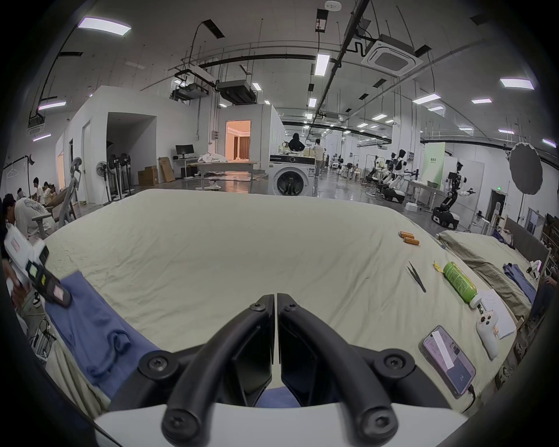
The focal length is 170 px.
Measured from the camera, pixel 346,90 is 625 cm away.
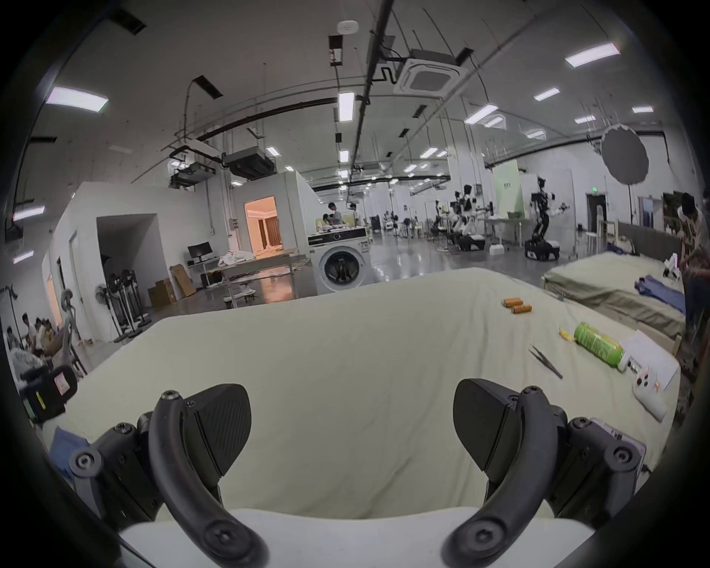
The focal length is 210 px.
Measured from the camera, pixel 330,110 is 566 cm away.
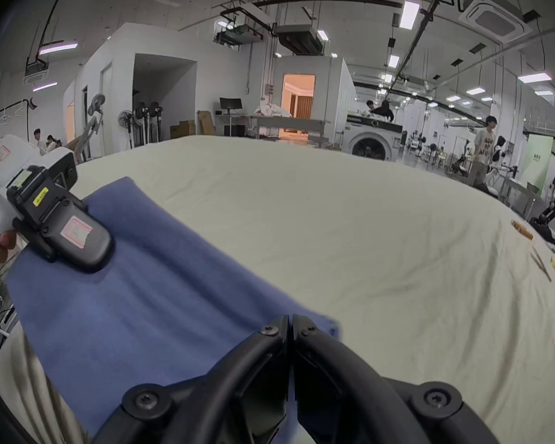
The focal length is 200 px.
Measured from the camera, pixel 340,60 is 507 cm away.
